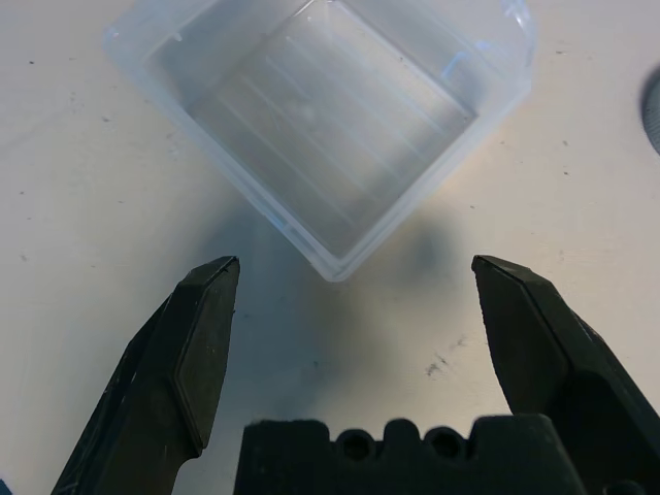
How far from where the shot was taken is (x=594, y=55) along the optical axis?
0.582ft

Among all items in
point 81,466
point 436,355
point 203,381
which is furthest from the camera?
point 436,355

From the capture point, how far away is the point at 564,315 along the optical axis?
3.38 inches

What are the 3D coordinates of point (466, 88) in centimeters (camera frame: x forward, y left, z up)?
(17.4, -6.2, 6.9)

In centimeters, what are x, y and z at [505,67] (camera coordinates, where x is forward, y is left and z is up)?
(17.5, -8.0, 7.8)

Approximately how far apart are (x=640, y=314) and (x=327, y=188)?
0.132m

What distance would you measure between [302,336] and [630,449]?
11.0cm

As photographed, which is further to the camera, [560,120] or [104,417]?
[560,120]

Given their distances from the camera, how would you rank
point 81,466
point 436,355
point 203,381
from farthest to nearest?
point 436,355 → point 203,381 → point 81,466

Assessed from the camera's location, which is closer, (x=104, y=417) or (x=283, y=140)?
(x=104, y=417)

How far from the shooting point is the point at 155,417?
0.082 m

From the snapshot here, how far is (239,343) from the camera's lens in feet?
0.524

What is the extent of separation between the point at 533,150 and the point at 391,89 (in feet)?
0.215

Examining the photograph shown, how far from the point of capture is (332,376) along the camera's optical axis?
156mm

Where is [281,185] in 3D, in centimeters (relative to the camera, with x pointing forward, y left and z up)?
(17.0, 1.7, 2.6)

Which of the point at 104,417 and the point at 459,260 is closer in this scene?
the point at 104,417

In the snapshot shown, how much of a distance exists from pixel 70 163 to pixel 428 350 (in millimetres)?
172

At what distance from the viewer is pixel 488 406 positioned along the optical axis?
0.497ft

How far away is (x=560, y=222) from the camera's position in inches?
6.43

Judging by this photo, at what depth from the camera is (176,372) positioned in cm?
8.4

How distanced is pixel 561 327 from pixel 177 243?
140 millimetres

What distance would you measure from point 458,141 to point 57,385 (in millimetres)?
190

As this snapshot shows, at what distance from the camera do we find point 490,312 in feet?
0.365
